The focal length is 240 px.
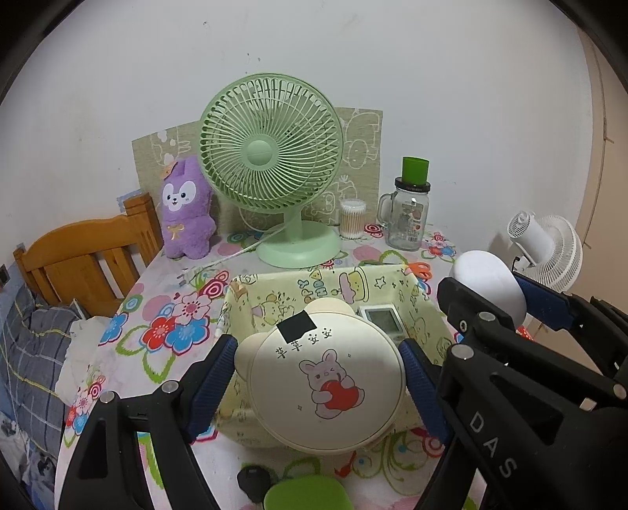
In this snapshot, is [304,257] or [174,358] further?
[304,257]

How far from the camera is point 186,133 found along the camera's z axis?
0.417 m

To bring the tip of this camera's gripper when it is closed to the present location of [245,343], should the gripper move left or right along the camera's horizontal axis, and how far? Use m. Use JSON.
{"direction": "left", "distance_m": 0.036}

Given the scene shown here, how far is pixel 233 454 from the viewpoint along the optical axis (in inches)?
7.04

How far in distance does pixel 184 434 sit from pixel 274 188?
12.49 inches

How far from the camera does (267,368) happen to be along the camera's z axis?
105 millimetres

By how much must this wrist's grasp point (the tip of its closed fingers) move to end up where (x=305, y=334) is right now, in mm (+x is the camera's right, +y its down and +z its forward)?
(-5, -5, -12)

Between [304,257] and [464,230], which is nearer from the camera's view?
[304,257]

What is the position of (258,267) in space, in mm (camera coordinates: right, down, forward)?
(-108, -14, 444)

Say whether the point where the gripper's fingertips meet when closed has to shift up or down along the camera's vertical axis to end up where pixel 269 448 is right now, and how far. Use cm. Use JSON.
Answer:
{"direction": "down", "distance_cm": 13.3}

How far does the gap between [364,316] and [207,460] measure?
9.08 inches

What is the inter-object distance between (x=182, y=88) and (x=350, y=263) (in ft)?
1.766

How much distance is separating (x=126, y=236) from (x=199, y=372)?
24.98 inches

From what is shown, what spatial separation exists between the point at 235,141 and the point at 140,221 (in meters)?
0.385

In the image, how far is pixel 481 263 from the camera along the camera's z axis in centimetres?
11.3

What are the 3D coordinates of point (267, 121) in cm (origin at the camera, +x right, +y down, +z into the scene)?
(-6.2, -19.6, 26.0)

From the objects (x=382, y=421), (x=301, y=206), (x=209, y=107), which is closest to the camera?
(x=382, y=421)

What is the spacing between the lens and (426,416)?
0.234ft

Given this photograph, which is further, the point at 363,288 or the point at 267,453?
the point at 363,288

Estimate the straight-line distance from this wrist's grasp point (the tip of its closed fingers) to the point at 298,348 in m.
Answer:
0.020

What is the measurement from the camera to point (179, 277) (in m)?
0.418

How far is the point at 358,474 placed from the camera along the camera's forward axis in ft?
0.536

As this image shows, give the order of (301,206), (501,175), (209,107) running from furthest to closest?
(501,175) > (301,206) > (209,107)

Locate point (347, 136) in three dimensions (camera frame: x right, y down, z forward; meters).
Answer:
(0.070, -0.305, 0.470)

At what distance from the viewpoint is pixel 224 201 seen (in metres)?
0.525

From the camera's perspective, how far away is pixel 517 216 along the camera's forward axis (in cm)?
51.2

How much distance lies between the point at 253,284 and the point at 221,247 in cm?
30.7
